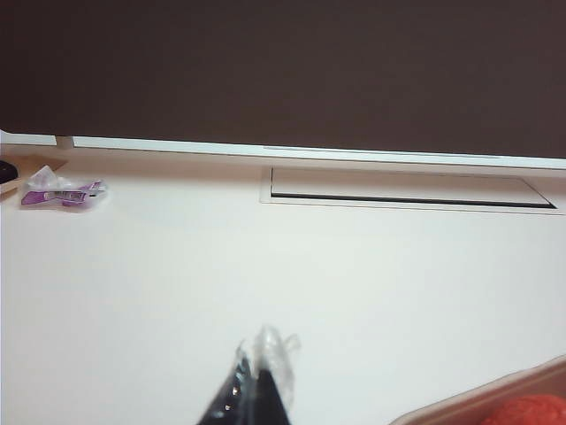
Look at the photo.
Query: Can you measure the paper lunchbox seen at [482, 406] to the point at [101, 96]? (in inches) Tell me briefly.
Result: About 23.1 in.
Query: Can you measure the little purple wrapper seen at [62, 189] to the point at [42, 407]? (in inches) Tell me briefly.
Result: About 11.6 in.
Query: Can you measure the point at [276, 147] to the point at [197, 360]? (in inches) Tell me briefly.
Result: About 15.6 in.
Query: Can you measure the point at [390, 63] to the point at [121, 400]? (in inches) Tell me briefly.
Result: About 20.0 in.
